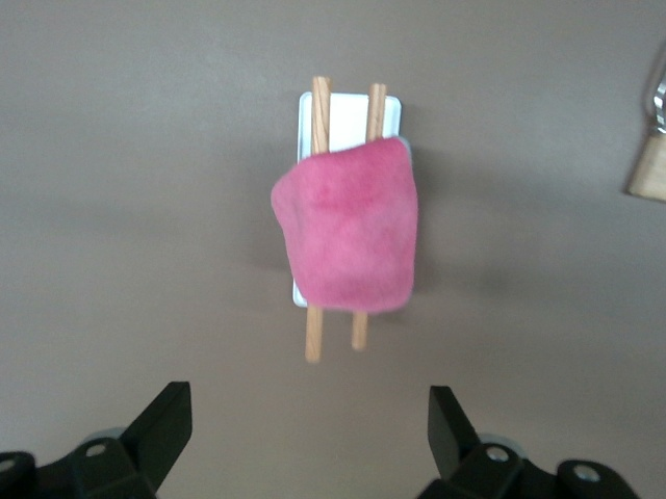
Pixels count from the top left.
<question>depth of point (x=117, y=458)</question>
<answer>Approximately 4.0 inches</answer>
<question>I'm wondering how far point (x=296, y=221) is from point (x=559, y=371).</question>
<answer>Approximately 15.3 inches</answer>
<question>Who's closer to the camera, point (x=302, y=179) or point (x=425, y=419)?</question>
<answer>Point (x=302, y=179)</answer>
<question>Quick one: depth of point (x=296, y=221)?</question>
<answer>Approximately 13.6 inches</answer>
<question>Report the depth value at point (x=61, y=160).</question>
<answer>Approximately 18.1 inches</answer>
